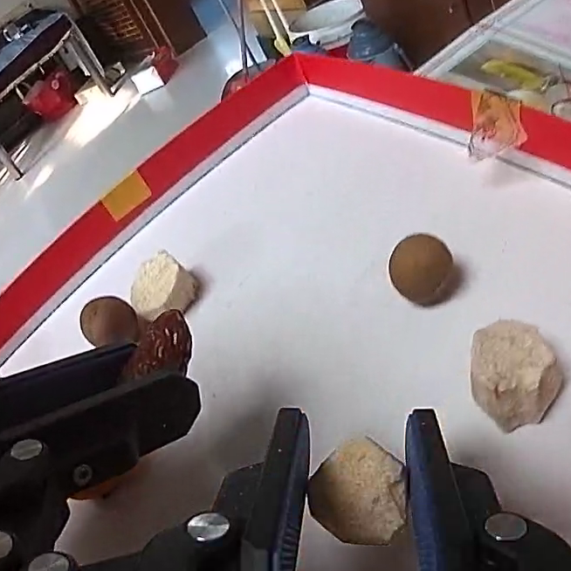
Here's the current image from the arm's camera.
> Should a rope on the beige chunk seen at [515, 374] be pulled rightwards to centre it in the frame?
no
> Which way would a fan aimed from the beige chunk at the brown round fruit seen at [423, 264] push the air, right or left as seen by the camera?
left
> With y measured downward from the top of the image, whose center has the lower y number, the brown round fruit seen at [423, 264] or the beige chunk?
the brown round fruit
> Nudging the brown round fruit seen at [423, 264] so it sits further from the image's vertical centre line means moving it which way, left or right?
right
